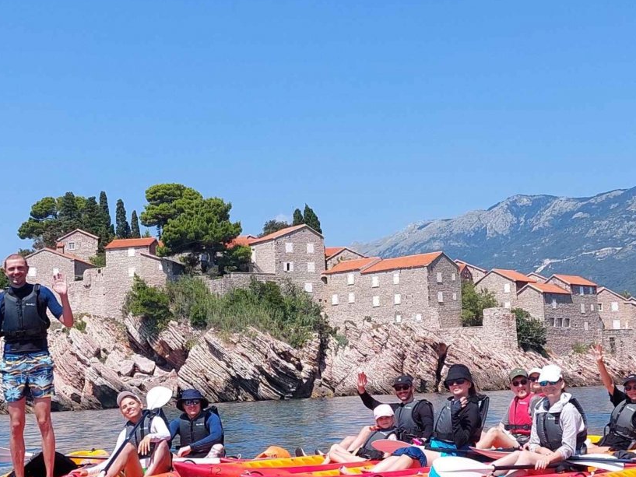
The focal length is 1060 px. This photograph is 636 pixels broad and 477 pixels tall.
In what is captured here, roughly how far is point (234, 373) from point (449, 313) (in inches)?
780

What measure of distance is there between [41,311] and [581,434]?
7.13 metres

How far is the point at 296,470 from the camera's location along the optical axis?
1542cm

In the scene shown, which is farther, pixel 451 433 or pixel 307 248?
pixel 307 248

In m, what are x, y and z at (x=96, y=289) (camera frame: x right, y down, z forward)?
(-14.24, 3.30, 69.40)

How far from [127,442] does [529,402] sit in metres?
5.95

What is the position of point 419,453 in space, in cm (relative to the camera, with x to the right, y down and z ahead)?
(139, 293, 1430)

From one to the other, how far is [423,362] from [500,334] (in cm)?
725

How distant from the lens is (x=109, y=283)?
68.5 m

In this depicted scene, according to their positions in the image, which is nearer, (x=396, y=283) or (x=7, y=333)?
(x=7, y=333)

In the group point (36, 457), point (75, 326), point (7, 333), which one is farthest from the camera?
point (75, 326)

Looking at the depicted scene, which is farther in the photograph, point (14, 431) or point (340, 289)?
point (340, 289)

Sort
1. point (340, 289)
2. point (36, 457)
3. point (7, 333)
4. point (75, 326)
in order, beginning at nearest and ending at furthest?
point (7, 333) < point (36, 457) < point (75, 326) < point (340, 289)

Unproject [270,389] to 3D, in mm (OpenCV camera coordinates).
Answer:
(-2813, 8990, 63037)

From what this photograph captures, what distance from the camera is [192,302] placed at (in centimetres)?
6761

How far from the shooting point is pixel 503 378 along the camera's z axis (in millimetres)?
69203

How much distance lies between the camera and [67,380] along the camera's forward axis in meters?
61.7

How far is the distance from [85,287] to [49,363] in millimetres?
59959

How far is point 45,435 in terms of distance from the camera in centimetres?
1292

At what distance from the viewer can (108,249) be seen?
7016 cm

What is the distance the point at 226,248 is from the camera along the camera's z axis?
7637 cm

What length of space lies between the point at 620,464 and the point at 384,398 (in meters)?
48.5

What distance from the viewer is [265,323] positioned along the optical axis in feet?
217
